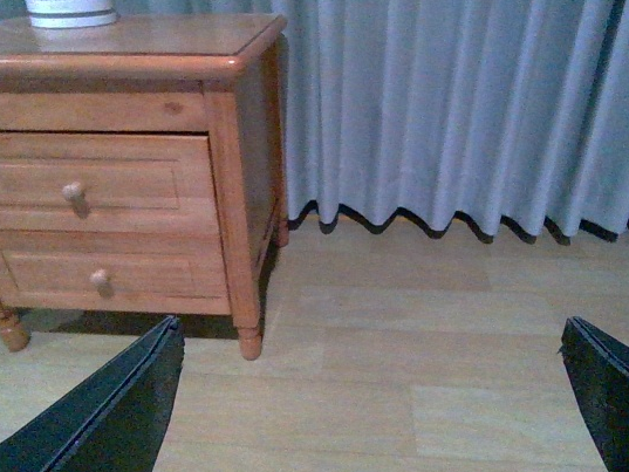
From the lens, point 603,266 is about 102cm away.
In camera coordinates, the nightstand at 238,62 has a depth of 52cm.
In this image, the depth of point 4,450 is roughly 7cm.
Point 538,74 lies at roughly 88cm from the camera.
